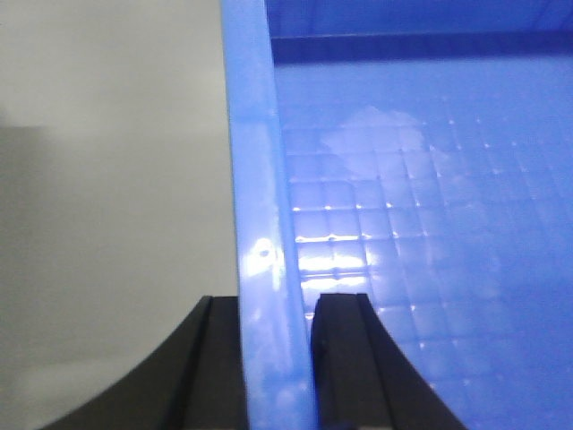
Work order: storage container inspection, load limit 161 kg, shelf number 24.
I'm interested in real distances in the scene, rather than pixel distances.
Question: Find the distance between the point at x=344, y=26 and the point at x=310, y=187.
Answer: 14.5 centimeters.

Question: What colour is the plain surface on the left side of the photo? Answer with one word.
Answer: Grey

Question: Compute the norm of the vector from the point at x=328, y=301 to the blue bin near x=430, y=225.
Answer: 18.0 centimeters.

Question: How far away does the point at x=297, y=32 sit from the point where this was shot?
Answer: 34.8 centimeters.

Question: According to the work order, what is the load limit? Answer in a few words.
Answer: 161 kg

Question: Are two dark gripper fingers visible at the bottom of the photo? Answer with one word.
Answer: Yes

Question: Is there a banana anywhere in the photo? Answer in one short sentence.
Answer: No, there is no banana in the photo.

